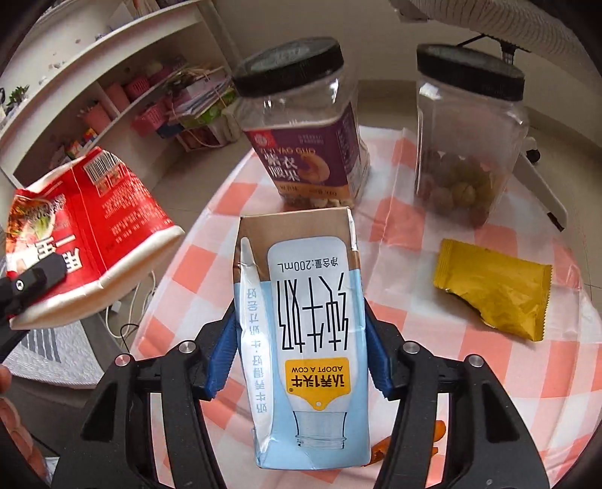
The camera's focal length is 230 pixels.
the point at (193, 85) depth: 732 mm
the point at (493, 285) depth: 148 mm
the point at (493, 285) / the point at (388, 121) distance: 802 mm
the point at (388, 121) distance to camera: 747 mm
